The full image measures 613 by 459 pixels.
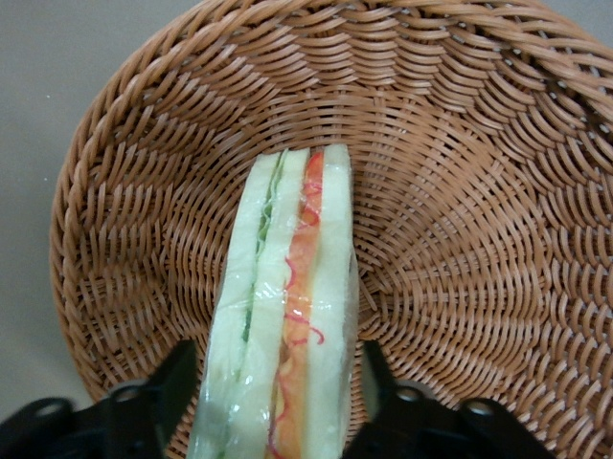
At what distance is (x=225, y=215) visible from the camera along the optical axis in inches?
8.15

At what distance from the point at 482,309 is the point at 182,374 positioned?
153 millimetres

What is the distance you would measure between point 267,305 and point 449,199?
107mm

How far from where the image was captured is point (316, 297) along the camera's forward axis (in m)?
0.137

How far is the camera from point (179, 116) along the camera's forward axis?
0.177 m

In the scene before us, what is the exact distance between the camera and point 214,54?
155 millimetres

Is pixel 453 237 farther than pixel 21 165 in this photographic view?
No

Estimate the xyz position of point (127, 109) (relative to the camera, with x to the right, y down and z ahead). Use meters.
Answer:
(-0.079, -0.055, 0.161)

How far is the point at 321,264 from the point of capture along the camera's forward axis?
0.469ft

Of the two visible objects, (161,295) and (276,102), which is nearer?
(276,102)

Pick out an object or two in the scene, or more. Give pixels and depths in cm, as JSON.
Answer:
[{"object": "basket", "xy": [461, 191], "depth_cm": 18.2}]

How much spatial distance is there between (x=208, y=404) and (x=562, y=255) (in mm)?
176

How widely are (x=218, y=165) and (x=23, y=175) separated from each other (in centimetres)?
13.7

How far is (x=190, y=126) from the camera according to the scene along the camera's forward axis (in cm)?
18.5

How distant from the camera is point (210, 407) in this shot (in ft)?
0.415

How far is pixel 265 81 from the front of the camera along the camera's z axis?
175 millimetres

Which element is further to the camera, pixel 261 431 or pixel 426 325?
pixel 426 325

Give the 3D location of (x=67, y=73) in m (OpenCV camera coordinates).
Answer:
(-0.140, -0.093, 0.213)
